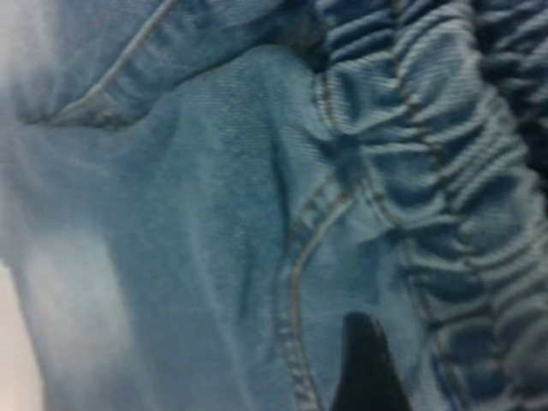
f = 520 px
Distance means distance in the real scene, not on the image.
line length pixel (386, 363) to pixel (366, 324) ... 0.7 inches.
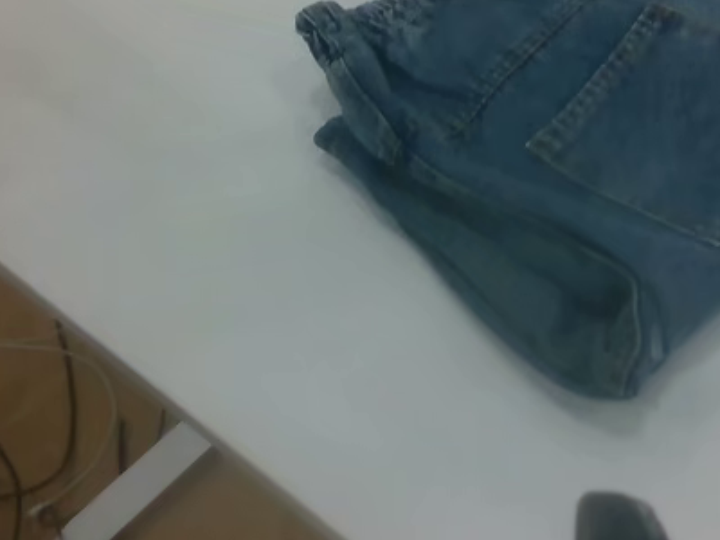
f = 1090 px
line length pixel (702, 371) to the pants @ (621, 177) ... 3.3 inches.
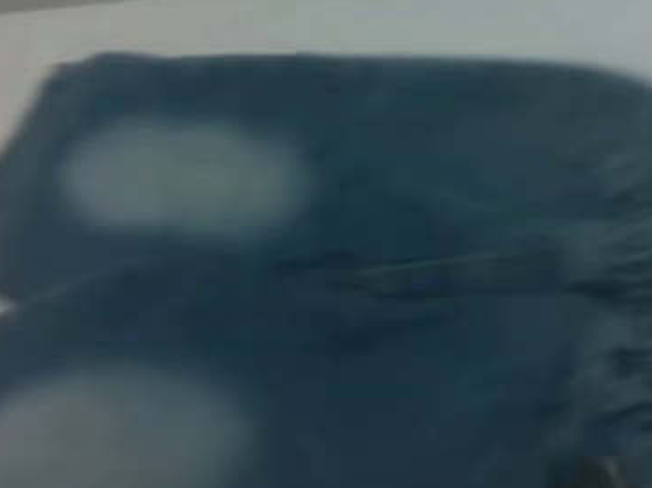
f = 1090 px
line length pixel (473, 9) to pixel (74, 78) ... 10.8 inches.
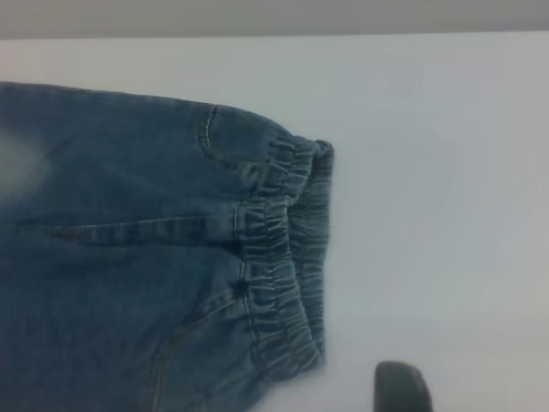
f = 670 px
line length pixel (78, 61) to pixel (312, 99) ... 9.3 inches.
